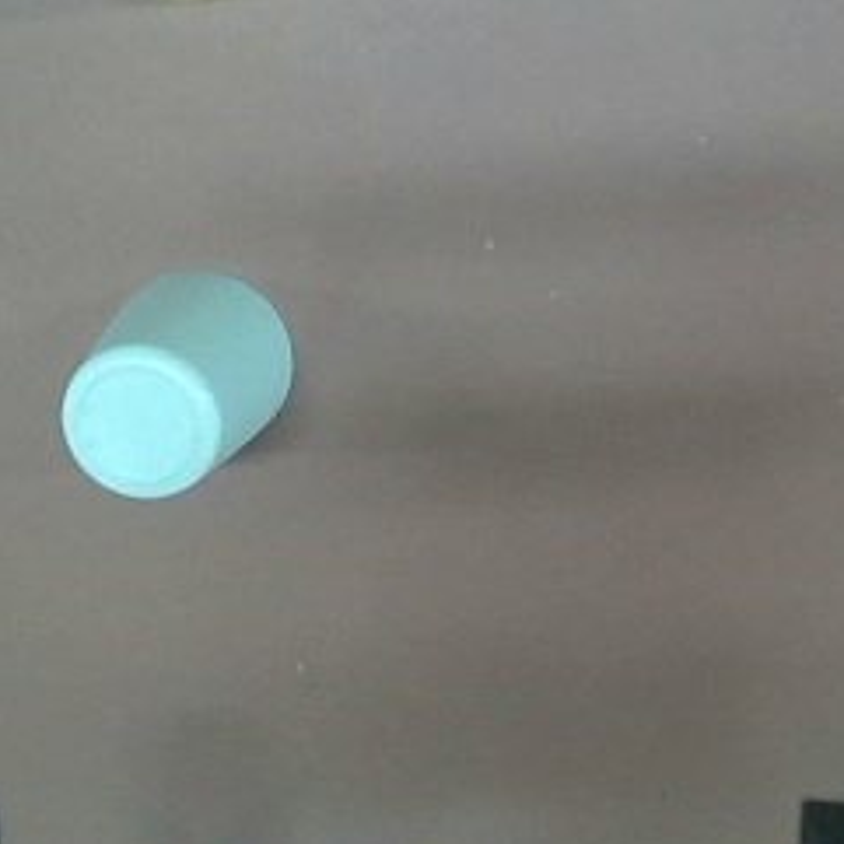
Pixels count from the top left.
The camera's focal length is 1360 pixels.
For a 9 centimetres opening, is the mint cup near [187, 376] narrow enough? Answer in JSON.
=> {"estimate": true}
